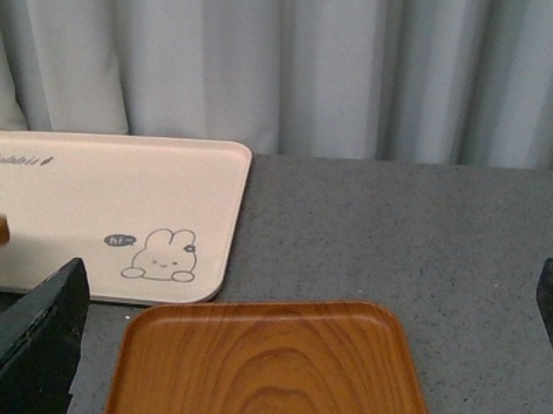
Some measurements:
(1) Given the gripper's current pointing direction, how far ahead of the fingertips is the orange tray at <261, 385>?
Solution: 18.6 cm.
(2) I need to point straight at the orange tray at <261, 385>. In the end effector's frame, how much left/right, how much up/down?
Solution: 0.6 cm left and 28.6 cm down.
